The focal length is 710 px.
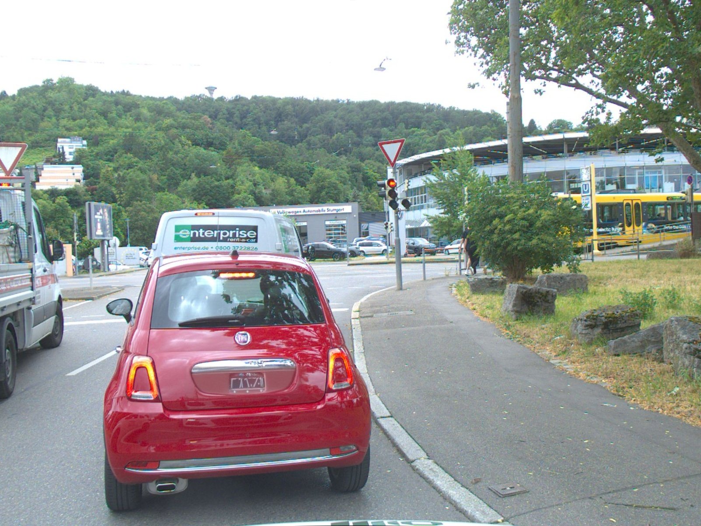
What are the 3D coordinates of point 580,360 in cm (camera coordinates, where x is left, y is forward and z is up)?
(-270, 832, -108)

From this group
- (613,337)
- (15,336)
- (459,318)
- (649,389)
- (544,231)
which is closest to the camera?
(649,389)

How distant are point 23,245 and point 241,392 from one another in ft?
19.5

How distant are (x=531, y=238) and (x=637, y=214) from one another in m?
28.9

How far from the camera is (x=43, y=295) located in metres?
9.52

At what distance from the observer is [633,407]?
6.15 metres

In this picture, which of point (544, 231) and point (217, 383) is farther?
point (544, 231)

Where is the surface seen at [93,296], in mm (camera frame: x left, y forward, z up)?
(7173, 19740, -892)

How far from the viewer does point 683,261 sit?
23684mm

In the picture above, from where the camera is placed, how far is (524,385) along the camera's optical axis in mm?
7070

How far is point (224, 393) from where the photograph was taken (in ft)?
12.9

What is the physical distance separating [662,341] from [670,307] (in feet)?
14.6

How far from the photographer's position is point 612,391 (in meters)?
6.82

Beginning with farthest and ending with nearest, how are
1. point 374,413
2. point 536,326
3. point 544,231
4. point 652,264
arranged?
point 652,264 > point 544,231 > point 536,326 > point 374,413

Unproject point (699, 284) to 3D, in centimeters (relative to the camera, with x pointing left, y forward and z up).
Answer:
(-768, 1557, -44)

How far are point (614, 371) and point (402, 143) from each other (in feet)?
42.4

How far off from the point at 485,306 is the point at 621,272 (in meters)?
8.61

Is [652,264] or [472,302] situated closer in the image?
[472,302]

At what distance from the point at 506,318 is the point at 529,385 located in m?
4.12

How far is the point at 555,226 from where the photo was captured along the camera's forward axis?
17.8m

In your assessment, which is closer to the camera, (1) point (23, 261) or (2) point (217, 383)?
(2) point (217, 383)

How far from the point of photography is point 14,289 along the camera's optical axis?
24.3ft

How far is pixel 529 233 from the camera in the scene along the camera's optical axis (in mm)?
17758
